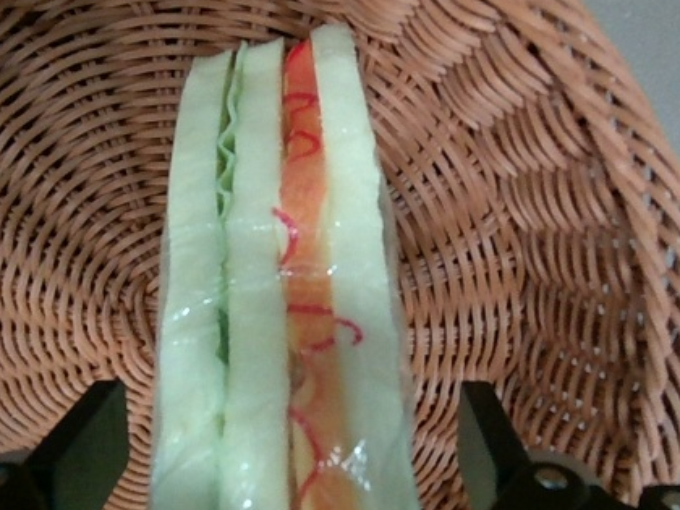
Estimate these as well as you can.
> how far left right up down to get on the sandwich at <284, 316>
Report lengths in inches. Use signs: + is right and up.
(0.0, 1.3)
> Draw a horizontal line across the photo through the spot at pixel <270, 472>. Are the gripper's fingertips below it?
no
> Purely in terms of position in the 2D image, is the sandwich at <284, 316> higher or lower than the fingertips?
higher
